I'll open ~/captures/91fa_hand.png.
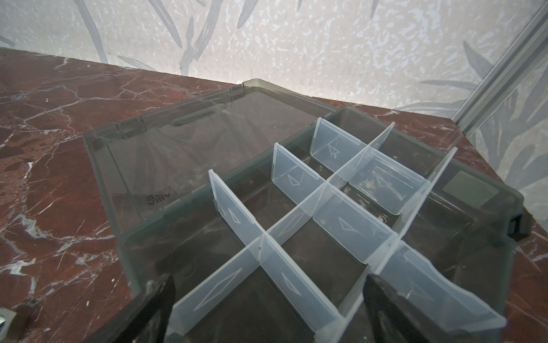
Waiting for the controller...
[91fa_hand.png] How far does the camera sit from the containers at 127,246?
13.4 cm.
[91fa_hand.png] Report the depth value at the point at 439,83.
38.5 cm.
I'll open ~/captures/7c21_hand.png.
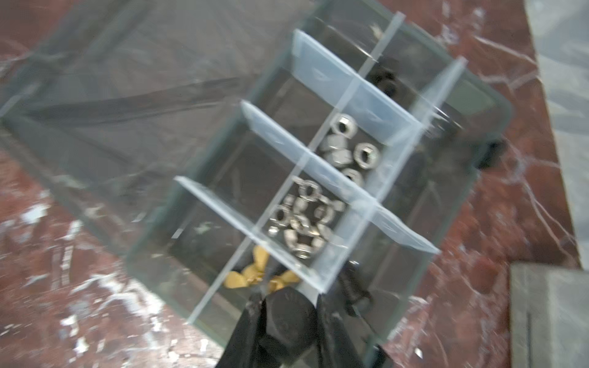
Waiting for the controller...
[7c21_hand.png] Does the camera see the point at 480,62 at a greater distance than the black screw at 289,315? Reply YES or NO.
YES.
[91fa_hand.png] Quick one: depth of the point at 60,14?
42.5 cm.
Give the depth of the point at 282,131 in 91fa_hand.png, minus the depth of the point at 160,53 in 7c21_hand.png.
8.4 cm.
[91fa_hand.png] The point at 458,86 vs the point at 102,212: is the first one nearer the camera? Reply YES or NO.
NO.
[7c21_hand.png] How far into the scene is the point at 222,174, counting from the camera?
20.9 cm.
